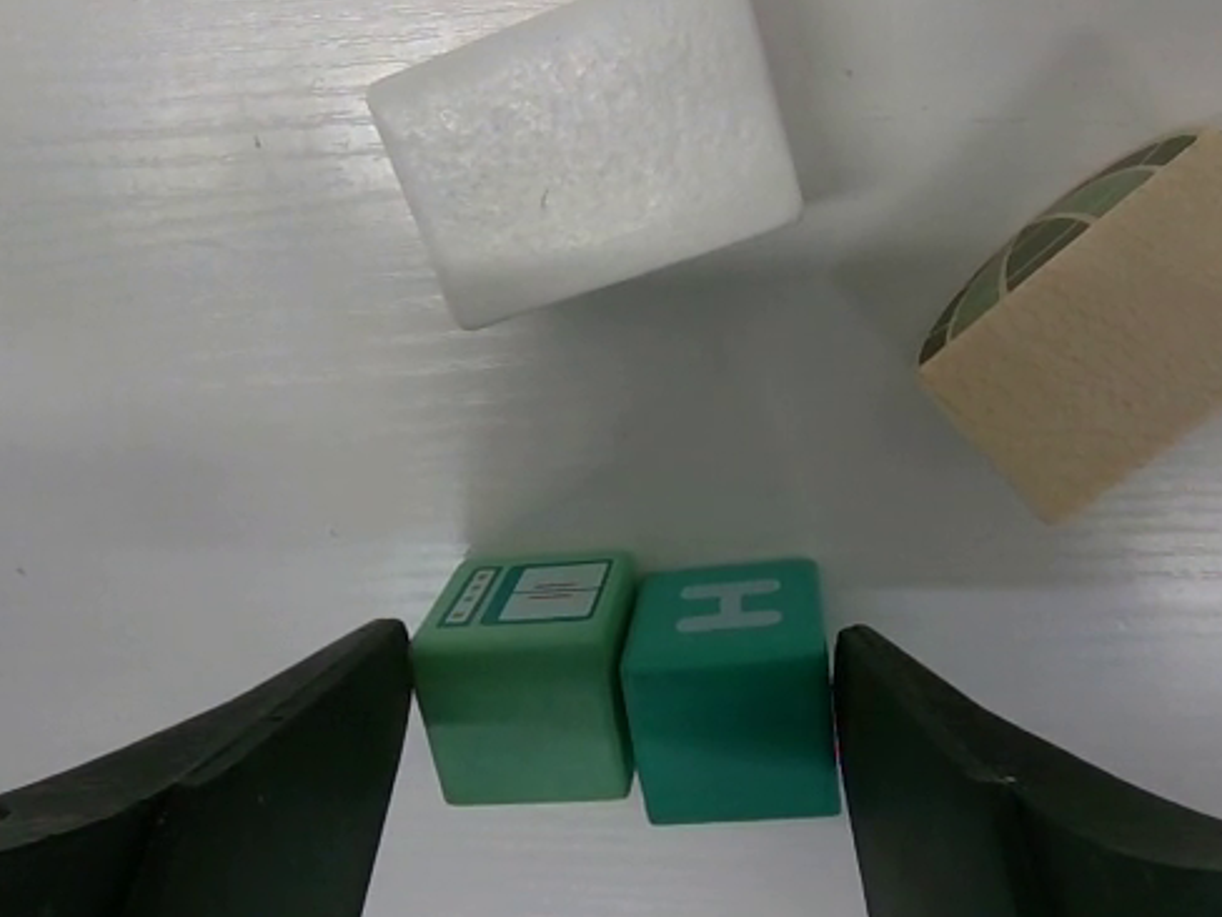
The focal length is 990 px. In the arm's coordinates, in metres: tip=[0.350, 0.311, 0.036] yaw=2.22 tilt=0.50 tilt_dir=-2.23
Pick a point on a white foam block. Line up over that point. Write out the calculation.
White foam block: pixel (584, 131)
Going straight down, the gripper lands at: (617, 650)
Offset right in the picture ~ 0.000 m
Offset up in the picture ~ 0.073 m
Picture right, in the arm's axes = (cos(yaw), sin(yaw)) = (cos(2.22), sin(2.22)) = (-0.605, 0.797)
Picture up, in the arm's axes = (-sin(yaw), cos(yaw)) = (-0.797, -0.605)
Move = offset right * picture right + offset up * picture up = 0.000 * (-0.605, 0.797) + 0.073 * (-0.797, -0.605) = (-0.058, -0.044) m
Target = tip + move = (0.350, 0.311) + (-0.058, -0.044) = (0.292, 0.267) m
Distance to move = sqrt((-0.058)**2 + (-0.044)**2) = 0.073 m
Lined up before moving (within 0.02 m)? 0.073 >= 0.02, so no
